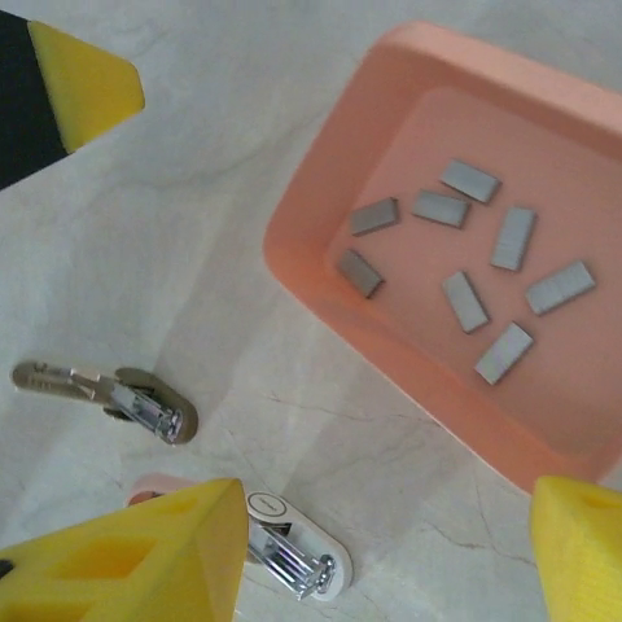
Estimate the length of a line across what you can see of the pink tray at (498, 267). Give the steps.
Real span ~ 13.3 cm
Opposite edges: (411, 396), (617, 94)
Apparent span = sqrt((617 - 411)**2 + (396 - 94)**2) = 366 px
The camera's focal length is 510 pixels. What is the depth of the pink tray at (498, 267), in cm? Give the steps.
Depth = focal length * real span / apparent span = 510 * 13.3 / 366 = 18.5 cm
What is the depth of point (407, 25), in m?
0.223
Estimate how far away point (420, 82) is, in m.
0.250
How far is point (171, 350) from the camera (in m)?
0.333
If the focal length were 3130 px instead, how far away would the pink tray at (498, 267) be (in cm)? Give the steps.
Depth = focal length * real span / apparent span = 3130 * 13.3 / 366 = 113.7 cm
